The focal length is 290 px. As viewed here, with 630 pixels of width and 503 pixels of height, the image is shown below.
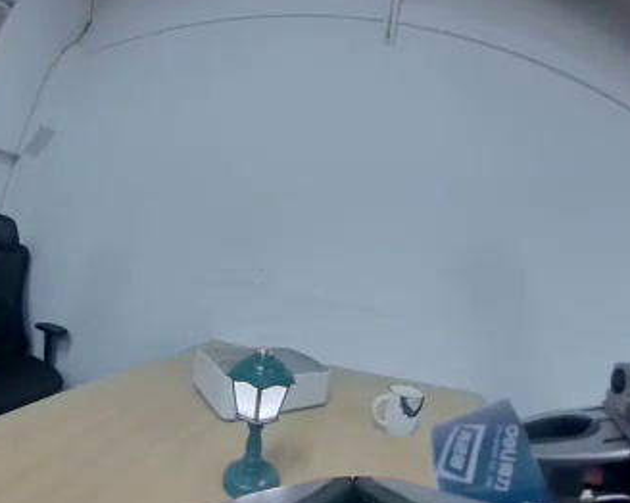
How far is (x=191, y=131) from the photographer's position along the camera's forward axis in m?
1.174

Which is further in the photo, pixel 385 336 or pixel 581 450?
pixel 385 336

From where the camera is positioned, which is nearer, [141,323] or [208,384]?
[208,384]

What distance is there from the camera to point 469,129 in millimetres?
990

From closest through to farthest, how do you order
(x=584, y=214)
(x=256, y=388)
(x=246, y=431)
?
(x=256, y=388) → (x=246, y=431) → (x=584, y=214)

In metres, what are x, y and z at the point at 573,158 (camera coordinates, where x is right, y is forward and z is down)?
(0.985, 0.913, -0.433)

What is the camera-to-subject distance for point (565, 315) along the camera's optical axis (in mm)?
824

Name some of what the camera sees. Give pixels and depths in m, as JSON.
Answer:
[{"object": "tape", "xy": [494, 457], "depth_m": 0.090}]

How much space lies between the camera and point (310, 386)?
572 mm

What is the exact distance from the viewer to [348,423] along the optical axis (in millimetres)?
520

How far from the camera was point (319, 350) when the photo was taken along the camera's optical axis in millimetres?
954

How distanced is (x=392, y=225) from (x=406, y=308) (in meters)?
0.284

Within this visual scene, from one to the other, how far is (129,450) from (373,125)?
3.730 ft

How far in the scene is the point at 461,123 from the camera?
0.998 meters

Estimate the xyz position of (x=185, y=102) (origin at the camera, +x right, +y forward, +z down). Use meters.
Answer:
(-0.550, 1.205, -0.653)

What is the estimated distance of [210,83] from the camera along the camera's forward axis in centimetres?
119.8

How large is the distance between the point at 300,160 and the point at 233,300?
1.824 feet

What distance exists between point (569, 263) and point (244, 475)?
3.946 feet
